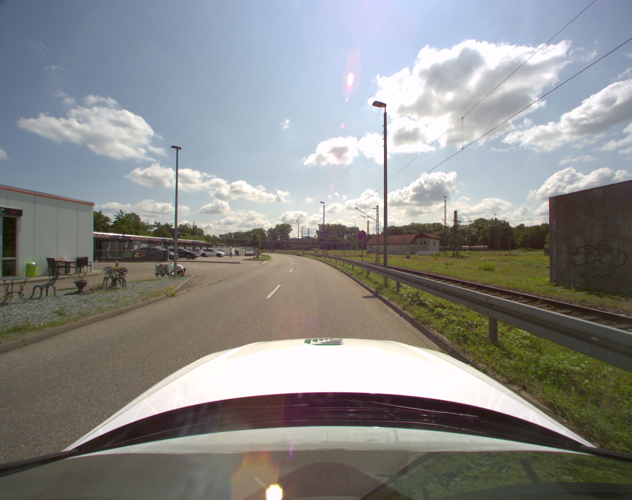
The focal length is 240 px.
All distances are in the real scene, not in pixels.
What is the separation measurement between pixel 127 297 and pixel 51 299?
5.95 feet

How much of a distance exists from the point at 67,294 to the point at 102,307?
2.70m

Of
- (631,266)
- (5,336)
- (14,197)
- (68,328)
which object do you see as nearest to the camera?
(5,336)

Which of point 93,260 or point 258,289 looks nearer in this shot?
point 258,289

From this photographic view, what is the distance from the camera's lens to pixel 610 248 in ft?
29.0

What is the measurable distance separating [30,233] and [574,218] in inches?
1019

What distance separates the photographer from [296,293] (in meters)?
8.65

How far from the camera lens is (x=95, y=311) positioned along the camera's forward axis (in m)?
6.16

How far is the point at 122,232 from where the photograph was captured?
75.7 meters

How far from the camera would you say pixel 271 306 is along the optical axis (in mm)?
6614

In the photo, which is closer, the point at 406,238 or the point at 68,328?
the point at 68,328

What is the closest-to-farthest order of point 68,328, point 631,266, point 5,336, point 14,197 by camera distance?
1. point 5,336
2. point 68,328
3. point 631,266
4. point 14,197

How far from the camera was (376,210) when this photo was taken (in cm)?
3226

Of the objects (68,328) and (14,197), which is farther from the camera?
(14,197)

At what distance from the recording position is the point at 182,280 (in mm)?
12375

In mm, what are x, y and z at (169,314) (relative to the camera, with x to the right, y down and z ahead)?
(-3864, 1661, 6068)

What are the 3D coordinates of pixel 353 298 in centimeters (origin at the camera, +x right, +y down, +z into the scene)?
(106, 158, 759)

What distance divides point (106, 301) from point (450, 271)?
745 inches

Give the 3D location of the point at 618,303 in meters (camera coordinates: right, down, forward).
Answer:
(9.13, 1.64, 7.24)

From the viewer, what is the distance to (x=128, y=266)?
21.7 m

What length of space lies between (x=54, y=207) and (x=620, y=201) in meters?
26.2

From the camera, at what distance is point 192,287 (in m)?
10.5

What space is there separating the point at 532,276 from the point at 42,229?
27.6 meters
